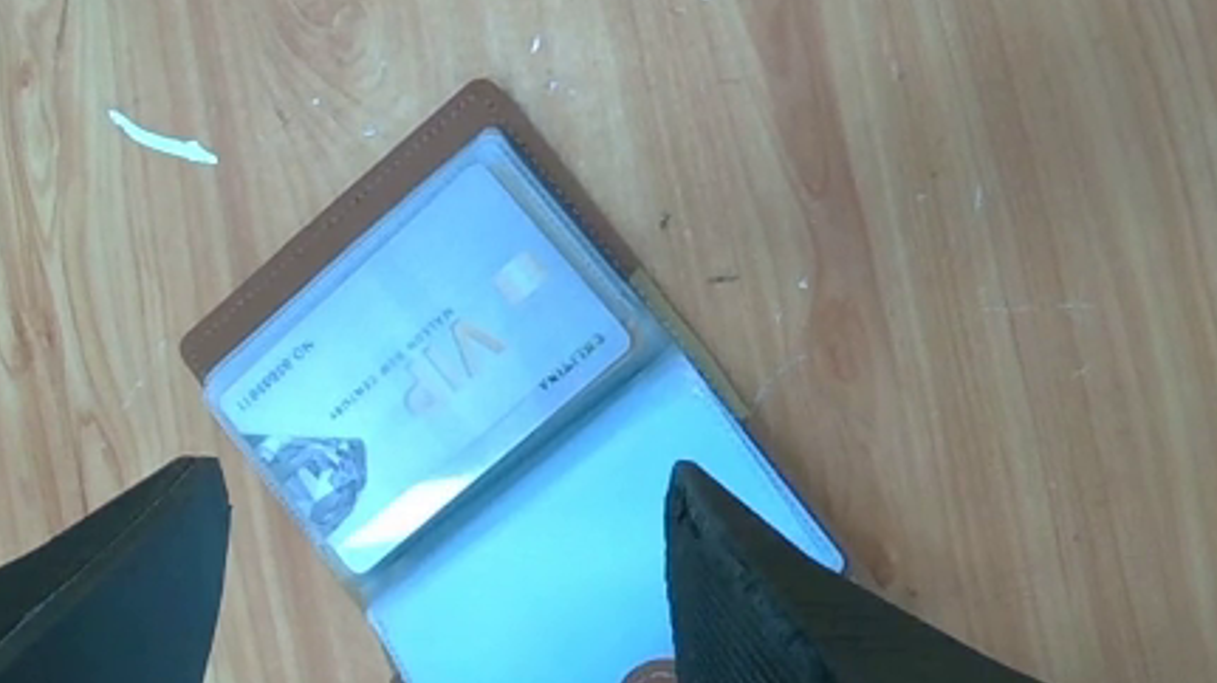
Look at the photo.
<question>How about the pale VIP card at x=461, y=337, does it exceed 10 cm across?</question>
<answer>no</answer>
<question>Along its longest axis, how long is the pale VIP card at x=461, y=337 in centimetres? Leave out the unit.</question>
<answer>9</answer>
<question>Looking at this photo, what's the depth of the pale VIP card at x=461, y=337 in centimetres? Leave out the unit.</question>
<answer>27</answer>
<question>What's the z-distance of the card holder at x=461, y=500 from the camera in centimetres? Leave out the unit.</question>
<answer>28</answer>
